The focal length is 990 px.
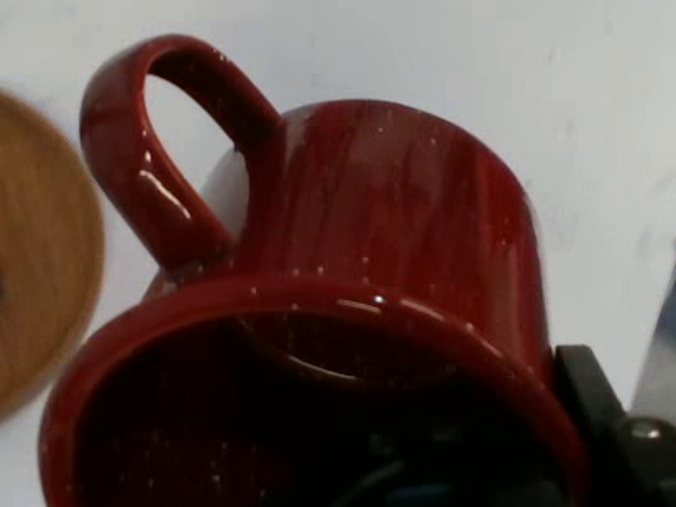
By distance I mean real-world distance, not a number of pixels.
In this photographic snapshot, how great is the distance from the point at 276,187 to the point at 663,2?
0.337m

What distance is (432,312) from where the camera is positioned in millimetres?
131

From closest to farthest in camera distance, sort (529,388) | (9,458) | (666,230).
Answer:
(529,388) < (9,458) < (666,230)

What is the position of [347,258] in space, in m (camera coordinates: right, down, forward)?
(0.001, 0.001, 0.136)

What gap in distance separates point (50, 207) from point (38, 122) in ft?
0.129

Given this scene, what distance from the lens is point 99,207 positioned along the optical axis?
0.375 metres

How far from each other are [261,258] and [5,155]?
273 mm

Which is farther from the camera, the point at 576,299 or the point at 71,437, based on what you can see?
the point at 576,299

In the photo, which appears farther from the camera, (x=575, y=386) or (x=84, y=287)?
(x=84, y=287)

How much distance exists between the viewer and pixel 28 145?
1.259 ft

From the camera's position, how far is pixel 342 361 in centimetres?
21.5

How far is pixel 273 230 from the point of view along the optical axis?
144mm

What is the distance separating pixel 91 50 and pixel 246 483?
0.273 m

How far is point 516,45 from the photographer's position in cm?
42.7

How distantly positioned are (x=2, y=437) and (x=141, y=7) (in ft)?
0.618

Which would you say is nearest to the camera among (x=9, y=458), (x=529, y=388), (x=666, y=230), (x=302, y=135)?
(x=529, y=388)

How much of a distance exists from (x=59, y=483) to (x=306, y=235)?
0.054 metres

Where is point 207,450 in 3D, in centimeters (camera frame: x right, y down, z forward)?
(-2.5, 3.8, 19.4)

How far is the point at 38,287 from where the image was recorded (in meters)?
0.358

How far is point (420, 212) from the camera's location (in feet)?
0.504

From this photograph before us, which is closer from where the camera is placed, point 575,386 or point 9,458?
point 575,386

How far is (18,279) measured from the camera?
14.14 inches

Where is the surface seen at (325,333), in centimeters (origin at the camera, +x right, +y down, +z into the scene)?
(-0.3, 1.7, 21.3)
